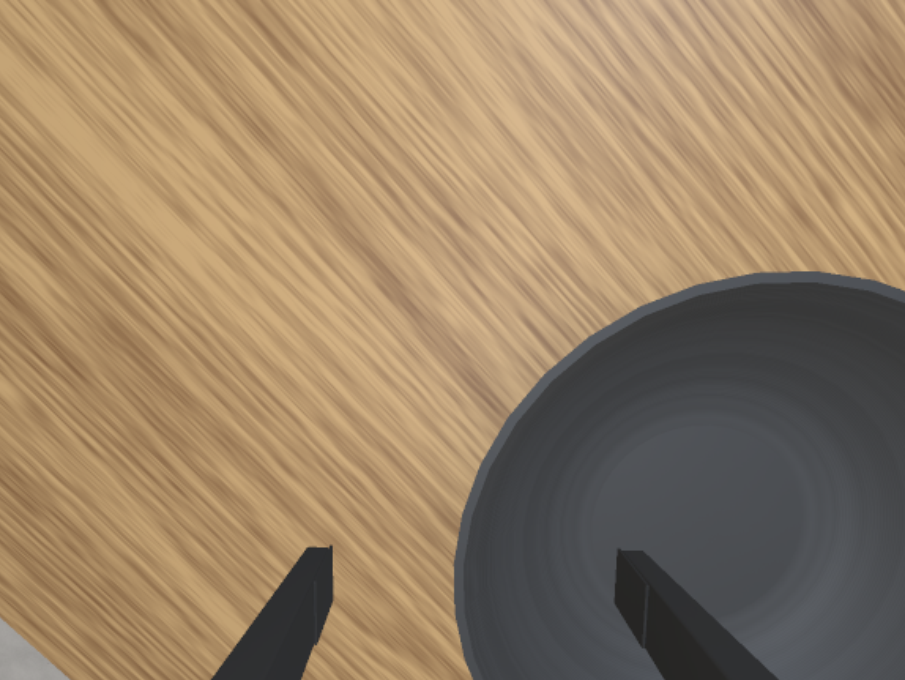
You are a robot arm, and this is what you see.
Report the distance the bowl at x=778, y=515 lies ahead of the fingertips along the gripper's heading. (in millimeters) Around 64 mm
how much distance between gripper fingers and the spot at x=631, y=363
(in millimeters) Around 87 mm
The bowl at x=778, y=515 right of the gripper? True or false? True
